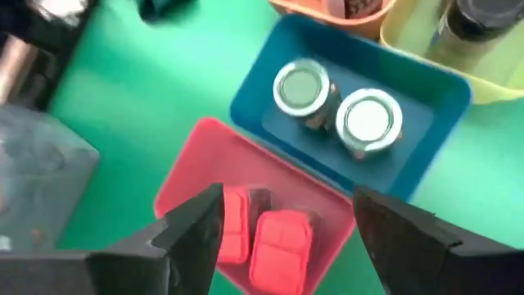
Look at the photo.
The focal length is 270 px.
In the approach direction, what's the distance between the fingertips and the red tray seen at (221, 158)? Roughly 21.6 centimeters
Is the blue tray seen at (430, 91) positioned less than 15 centimeters from the arm's fingertips? (Y/N) N
Across and up/down, how far is the yellow tray seen at (399, 28) from where the TCP is pointing? Right: 13.1 centimeters, then up: 7.6 centimeters
After a 9 centimeters push forward along its pointing axis, is the end effector still shy of the yellow tray seen at (399, 28)? (Y/N) Y
State whether the red tray seen at (221, 158) appears left or right of the gripper. Left
